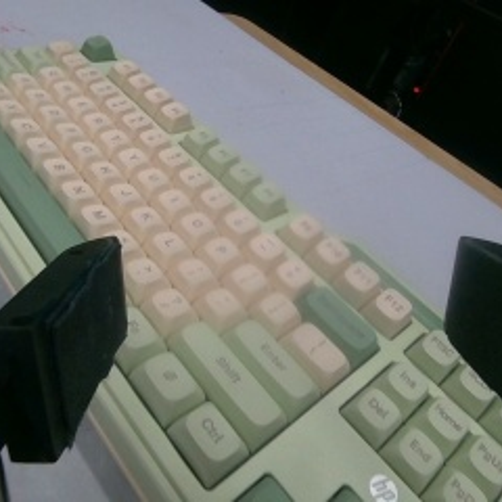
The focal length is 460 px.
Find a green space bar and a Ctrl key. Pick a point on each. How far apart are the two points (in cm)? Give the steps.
Green space bar: at (47, 224), depth ≈ 19.0 cm
Ctrl key: at (206, 440), depth ≈ 14.3 cm
Offset in the image plane ≈ 10.0 cm
Depth offset = 19.0 − 14.3 = 4.7 cm
Straight-line distance = √(offset in the image plane² + depth offset²) = √(10.0² + 4.7²) = 11.0 cm
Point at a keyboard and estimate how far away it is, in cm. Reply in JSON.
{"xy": [291, 392], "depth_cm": 16.3}
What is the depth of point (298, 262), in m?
0.210
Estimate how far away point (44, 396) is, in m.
0.066
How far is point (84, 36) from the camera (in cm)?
40.9
